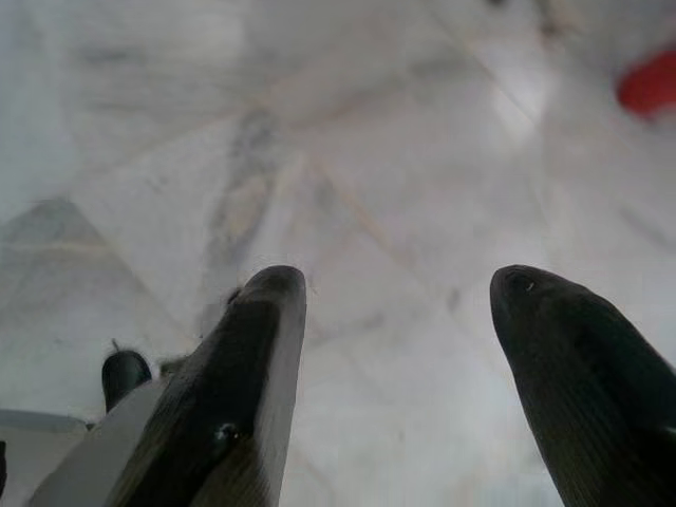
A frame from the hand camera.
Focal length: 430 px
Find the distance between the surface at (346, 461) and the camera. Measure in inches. Roughly 26.0 in.
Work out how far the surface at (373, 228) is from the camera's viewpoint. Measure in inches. Roughly 26.5 in.
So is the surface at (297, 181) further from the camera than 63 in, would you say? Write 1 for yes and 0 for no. 0
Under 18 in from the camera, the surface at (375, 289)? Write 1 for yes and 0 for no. 0
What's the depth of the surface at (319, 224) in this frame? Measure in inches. Roughly 26.2 in.
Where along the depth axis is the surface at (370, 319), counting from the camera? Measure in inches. Roughly 26.3 in.
